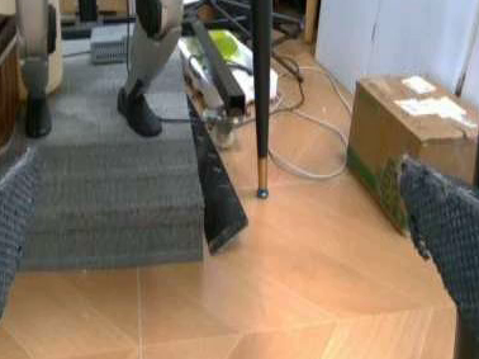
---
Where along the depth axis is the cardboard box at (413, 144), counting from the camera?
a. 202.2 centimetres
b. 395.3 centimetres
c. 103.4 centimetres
c
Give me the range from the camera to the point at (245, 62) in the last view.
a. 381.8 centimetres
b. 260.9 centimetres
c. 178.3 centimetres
c
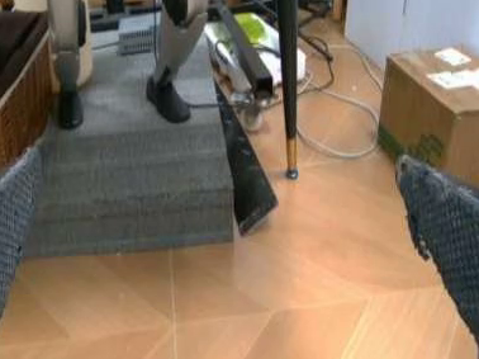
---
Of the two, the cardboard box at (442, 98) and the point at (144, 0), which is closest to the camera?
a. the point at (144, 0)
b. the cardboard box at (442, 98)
b
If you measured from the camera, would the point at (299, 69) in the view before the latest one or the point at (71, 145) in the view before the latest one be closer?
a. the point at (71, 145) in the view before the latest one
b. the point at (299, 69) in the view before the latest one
a
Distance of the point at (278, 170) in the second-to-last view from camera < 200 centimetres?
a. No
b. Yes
b
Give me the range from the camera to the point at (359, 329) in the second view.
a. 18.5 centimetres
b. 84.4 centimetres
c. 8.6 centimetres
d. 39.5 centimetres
b
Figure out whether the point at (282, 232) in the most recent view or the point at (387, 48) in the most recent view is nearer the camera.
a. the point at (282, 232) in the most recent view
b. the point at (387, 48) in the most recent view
a
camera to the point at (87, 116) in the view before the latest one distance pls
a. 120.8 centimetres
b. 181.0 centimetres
a
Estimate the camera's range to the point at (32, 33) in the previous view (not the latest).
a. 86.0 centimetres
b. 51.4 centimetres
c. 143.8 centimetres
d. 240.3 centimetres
a
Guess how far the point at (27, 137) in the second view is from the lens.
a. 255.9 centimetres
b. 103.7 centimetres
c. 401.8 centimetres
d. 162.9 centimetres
b
